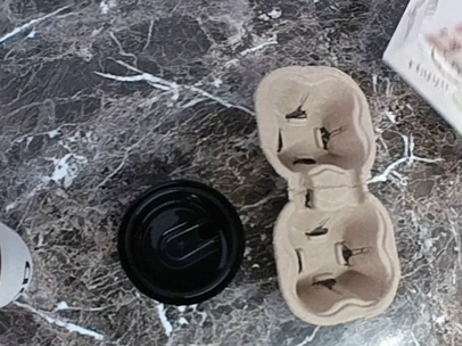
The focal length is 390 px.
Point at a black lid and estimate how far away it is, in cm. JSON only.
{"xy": [181, 232], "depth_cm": 28.1}
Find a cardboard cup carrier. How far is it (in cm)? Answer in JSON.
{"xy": [338, 266], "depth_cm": 33.7}
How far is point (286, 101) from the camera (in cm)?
34.6
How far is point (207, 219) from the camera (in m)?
0.285
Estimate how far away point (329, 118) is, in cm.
36.0
